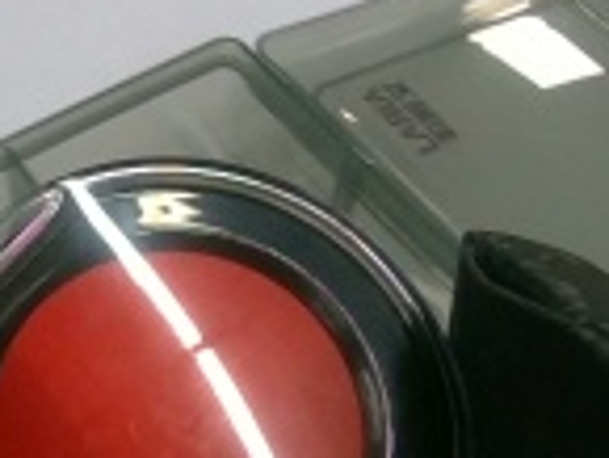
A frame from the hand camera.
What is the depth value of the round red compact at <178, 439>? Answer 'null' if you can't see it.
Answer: 3.2 inches
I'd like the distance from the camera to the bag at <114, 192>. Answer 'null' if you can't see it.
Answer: null
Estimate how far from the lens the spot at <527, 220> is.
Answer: 10.4 inches
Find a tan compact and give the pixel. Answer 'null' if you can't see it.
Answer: null
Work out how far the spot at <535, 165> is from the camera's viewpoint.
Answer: 10.9 inches
